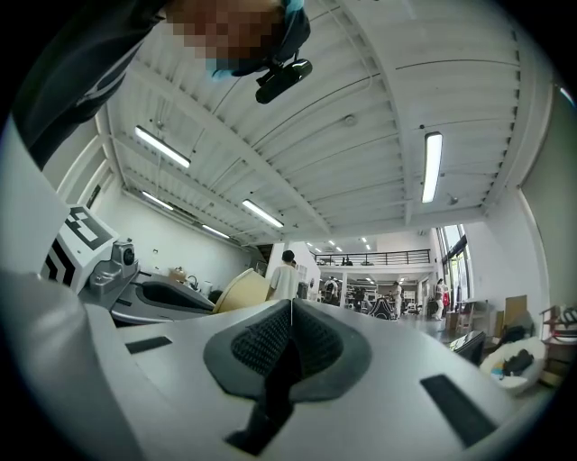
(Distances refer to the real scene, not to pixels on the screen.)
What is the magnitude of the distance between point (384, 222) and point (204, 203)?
5.249 meters

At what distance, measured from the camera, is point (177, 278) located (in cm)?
432.3

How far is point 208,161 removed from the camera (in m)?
2.317

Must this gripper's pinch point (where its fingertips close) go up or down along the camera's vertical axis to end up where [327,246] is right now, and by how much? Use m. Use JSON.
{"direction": "down", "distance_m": 0.607}

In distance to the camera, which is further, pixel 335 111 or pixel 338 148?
pixel 338 148

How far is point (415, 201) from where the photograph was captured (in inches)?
83.44

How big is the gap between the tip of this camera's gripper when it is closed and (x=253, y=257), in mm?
6413

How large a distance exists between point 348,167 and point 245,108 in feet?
5.675

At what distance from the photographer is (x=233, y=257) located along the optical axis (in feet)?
19.139

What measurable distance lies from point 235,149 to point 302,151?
3.438 feet

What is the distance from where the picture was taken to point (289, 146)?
1.841 m

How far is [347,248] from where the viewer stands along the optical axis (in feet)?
19.110

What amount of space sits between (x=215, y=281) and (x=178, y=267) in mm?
1714

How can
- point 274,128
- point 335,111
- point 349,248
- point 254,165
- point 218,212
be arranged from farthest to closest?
point 349,248
point 218,212
point 254,165
point 274,128
point 335,111

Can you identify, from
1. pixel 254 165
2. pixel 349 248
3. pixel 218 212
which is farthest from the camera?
pixel 349 248

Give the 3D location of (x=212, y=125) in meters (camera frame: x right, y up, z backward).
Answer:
(-1.131, 1.536, -1.502)

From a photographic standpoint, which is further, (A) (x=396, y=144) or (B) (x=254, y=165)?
(B) (x=254, y=165)

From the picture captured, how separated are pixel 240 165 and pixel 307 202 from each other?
1618 mm

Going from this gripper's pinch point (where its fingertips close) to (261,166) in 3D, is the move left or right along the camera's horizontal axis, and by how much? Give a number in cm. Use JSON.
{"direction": "left", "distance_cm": 47.4}

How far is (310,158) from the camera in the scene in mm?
1964

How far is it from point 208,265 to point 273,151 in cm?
537.1

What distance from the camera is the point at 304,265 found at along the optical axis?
5.893 metres

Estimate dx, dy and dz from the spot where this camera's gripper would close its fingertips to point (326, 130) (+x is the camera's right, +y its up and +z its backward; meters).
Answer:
(0.485, 1.384, -1.395)

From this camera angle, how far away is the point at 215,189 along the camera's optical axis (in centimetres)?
317.4

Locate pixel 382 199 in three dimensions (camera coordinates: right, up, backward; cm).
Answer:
(185.8, 64.4, -238.2)

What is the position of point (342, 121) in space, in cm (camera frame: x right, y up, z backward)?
(64.2, 137.1, -134.4)

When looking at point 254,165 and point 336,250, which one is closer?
point 254,165
